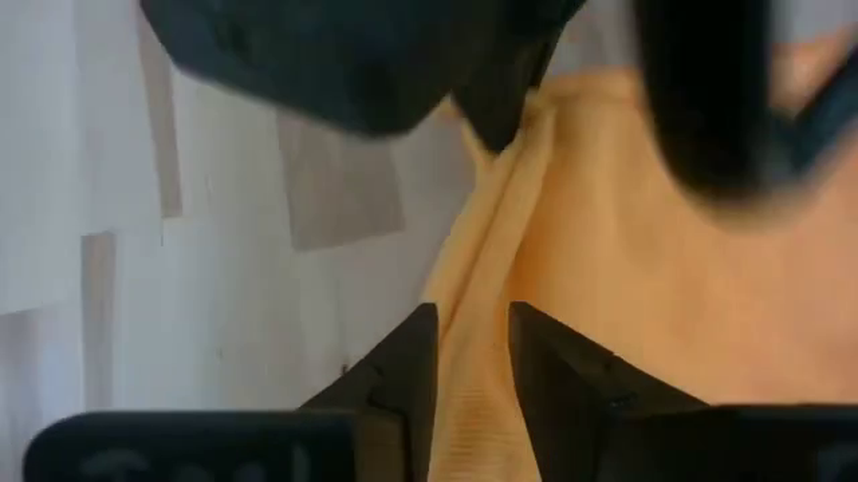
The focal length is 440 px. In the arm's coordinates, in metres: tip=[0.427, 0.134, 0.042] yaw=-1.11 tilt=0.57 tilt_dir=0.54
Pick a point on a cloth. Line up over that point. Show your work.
Cloth: at (711, 292)
Where the gripper would land: (468, 321)
Error right in the image ≈ 0.093 m
Error up in the image ≈ 0.012 m
Image right, in the arm's axes = (cos(yaw), sin(yaw)) = (cos(-1.11), sin(-1.11)) = (0.445, -0.896)
Image up, in the arm's axes = (-sin(yaw), cos(yaw)) = (0.896, 0.445)
Move = error right × image right + error up × image up = 0.093 × (0.445, -0.896) + 0.012 × (0.896, 0.445) = (0.052, -0.078) m
New position = tip + move = (0.427, 0.134) + (0.052, -0.078) = (0.479, 0.056) m
Length of the move = √(0.052² + (-0.078)²) = 0.094 m
Lined up before the move (within 0.02 m)? 0.094 ≥ 0.02, so no
